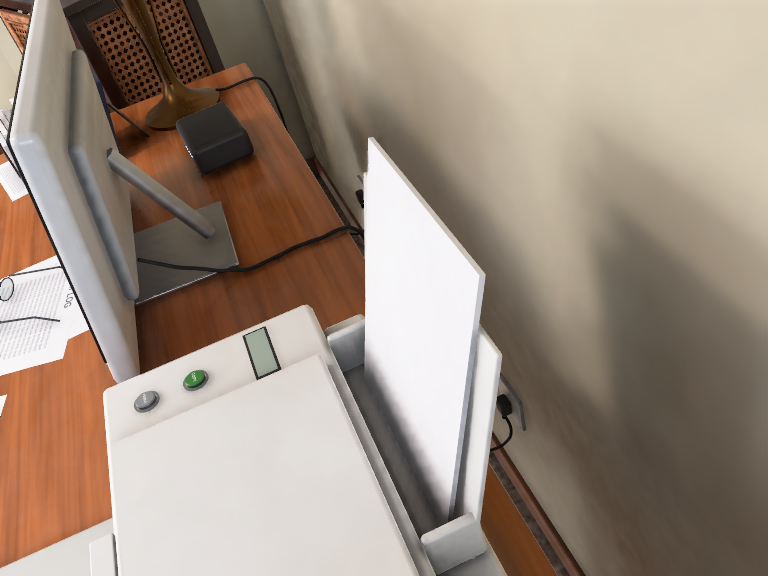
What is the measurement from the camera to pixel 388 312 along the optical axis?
0.662m

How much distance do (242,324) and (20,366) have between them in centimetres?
34.2

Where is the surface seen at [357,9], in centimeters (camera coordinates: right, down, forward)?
(-4.6, -48.2, 125.7)

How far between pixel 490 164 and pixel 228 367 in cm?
42.0

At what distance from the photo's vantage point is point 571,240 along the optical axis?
78.8 cm

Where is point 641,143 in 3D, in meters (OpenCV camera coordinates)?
(0.205, -0.115, 0.577)

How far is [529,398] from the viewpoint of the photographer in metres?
1.229

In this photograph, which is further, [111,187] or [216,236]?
[216,236]

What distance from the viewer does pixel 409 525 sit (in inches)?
23.47

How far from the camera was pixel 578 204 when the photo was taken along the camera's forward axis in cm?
73.4

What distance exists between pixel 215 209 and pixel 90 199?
1.166 ft

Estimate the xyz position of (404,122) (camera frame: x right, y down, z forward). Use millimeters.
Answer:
(36, -289, 1268)

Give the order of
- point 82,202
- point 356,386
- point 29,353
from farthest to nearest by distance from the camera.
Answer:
point 29,353 → point 82,202 → point 356,386

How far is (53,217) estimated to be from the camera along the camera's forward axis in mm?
792

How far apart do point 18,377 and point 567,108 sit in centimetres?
84.3

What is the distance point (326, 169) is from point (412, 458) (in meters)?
2.045

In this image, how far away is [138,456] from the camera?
2.270 feet

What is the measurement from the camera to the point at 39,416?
974 mm

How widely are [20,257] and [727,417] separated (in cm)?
116.7

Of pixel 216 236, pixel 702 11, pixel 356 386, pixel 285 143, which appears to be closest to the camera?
pixel 702 11

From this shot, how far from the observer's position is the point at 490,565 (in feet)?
1.976

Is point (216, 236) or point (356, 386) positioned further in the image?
point (216, 236)

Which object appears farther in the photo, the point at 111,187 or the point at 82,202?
the point at 111,187
